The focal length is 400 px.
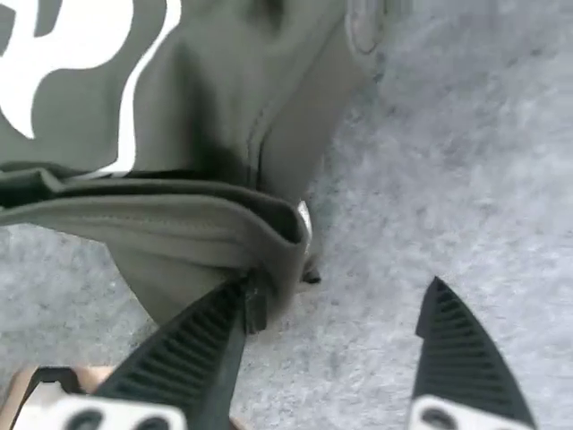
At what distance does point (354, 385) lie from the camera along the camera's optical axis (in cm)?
20.7

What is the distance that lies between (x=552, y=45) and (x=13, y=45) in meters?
0.194

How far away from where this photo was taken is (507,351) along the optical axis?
0.204 meters

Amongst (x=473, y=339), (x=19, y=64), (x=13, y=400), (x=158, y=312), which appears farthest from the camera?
(x=13, y=400)

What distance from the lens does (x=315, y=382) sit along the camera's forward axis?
206mm

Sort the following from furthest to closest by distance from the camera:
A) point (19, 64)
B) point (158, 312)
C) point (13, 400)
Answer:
point (13, 400) > point (158, 312) > point (19, 64)

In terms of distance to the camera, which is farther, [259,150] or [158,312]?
[158,312]

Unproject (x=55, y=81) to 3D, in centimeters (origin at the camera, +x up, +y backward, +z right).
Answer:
(4.7, -14.3, -8.4)

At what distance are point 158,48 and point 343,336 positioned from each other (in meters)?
0.147

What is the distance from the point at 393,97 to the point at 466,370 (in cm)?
10.5

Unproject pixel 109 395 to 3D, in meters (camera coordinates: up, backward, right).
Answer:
(-0.034, -0.078, -0.035)

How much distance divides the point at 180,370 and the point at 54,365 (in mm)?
143

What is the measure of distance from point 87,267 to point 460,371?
15.5 cm

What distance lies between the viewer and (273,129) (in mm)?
149

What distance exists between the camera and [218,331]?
4.02 inches

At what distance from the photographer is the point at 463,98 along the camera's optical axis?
157 millimetres

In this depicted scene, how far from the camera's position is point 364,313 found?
7.56 inches

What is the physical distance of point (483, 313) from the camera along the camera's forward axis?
0.640 ft

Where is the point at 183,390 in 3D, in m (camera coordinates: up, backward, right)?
(-0.036, -0.084, -0.023)

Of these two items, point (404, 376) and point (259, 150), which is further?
point (404, 376)

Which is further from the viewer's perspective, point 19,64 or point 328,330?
point 328,330

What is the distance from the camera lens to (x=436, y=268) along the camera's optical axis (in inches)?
7.27

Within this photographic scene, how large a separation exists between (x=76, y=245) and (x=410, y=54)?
0.155 metres
